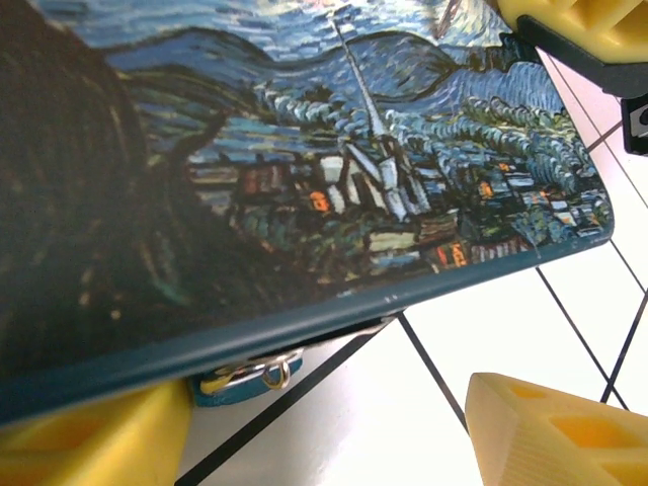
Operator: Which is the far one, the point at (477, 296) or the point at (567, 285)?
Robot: point at (567, 285)
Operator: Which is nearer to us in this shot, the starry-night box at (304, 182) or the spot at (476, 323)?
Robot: starry-night box
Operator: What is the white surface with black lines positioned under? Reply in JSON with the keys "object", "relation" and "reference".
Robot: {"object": "white surface with black lines", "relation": "under", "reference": "case with a painted landscape"}
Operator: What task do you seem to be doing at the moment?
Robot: I seem to be handling a case with a painted village scene on it, perhaps to pick it up or move it.
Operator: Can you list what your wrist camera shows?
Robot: I can see a dark blue-edged case with a swirly painted landscape, a small metal ring and fitting near its edge, yellow gripper parts, and a white surface with black lines.
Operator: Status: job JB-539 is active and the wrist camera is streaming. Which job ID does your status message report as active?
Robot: The active job ID is JB-539.
